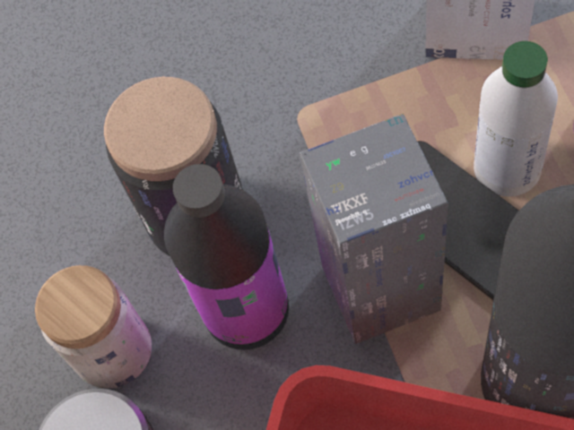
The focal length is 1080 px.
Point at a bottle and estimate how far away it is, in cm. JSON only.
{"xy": [515, 121], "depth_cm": 76.3}
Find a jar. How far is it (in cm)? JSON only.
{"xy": [93, 326], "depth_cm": 73.9}
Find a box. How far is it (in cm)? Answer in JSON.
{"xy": [378, 226], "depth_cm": 65.7}
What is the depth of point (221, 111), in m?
0.927
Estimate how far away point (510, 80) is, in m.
0.739
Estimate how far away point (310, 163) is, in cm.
68.0
